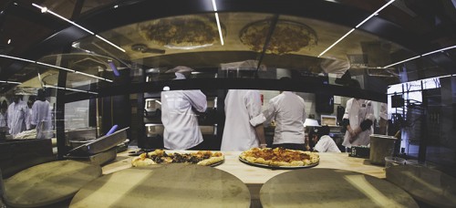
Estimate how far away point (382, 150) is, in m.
0.694
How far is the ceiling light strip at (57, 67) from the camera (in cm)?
55.1
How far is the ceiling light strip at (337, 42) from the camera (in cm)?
51.7
